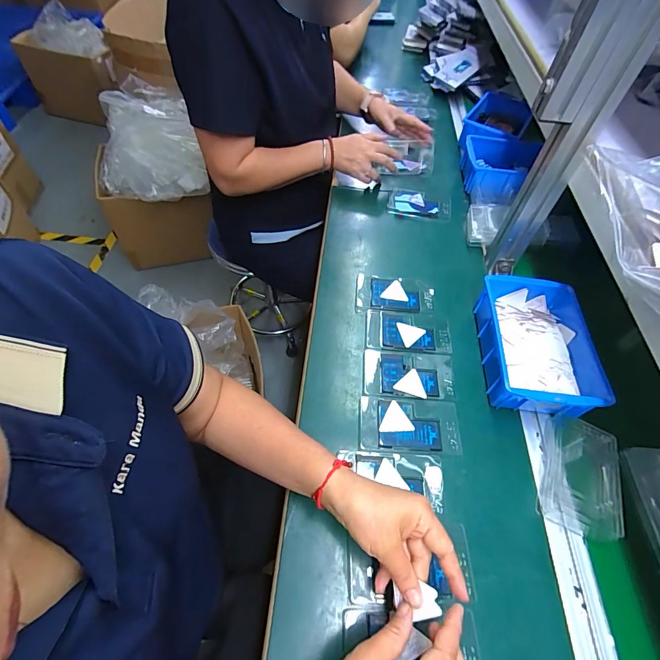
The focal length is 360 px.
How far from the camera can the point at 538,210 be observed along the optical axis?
0.541 m

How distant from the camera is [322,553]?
1.267 ft

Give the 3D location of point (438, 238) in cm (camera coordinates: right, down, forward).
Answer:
(21.1, -17.7, 69.6)

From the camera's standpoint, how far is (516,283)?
54.9cm

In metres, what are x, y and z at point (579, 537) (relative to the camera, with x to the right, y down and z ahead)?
(0.284, 0.236, 0.407)

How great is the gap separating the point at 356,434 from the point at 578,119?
47.6 cm

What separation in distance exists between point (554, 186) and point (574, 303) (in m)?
0.177

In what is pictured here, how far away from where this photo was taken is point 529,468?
17.80 inches

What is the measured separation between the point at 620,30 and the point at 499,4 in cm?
69.7

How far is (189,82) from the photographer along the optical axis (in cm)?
62.8

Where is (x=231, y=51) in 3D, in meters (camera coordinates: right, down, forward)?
(-0.160, -0.451, 0.582)

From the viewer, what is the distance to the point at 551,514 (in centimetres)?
41.3

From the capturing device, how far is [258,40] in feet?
1.888

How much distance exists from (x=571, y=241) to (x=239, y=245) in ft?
2.326

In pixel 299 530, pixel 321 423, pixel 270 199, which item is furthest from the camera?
pixel 270 199

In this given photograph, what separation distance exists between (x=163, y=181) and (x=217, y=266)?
1.586 feet

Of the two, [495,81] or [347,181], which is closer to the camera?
[347,181]

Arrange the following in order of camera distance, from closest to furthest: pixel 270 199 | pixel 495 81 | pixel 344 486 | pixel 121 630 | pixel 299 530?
pixel 121 630, pixel 344 486, pixel 299 530, pixel 270 199, pixel 495 81

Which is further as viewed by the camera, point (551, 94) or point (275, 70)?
point (275, 70)

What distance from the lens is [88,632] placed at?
0.211 m

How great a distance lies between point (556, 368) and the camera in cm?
50.1

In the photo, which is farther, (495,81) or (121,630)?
(495,81)

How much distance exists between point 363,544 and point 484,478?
0.653 feet
